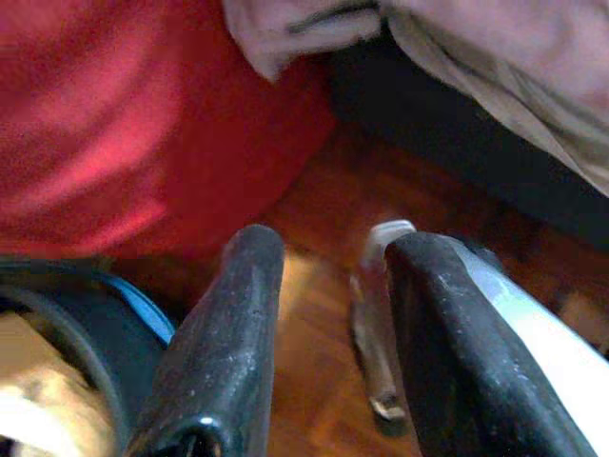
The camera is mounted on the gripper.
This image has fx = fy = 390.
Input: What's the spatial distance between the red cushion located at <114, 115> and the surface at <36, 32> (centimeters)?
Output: That's roughly 8.5 cm.
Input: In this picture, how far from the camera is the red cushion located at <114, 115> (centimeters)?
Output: About 27.3 cm.
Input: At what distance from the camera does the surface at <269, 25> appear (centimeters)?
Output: The surface at <269, 25> sits about 30.1 cm away.
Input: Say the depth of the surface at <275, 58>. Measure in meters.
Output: About 0.333 m from the camera.
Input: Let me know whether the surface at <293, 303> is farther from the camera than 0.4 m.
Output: Yes.
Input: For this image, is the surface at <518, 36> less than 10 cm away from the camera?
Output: No.
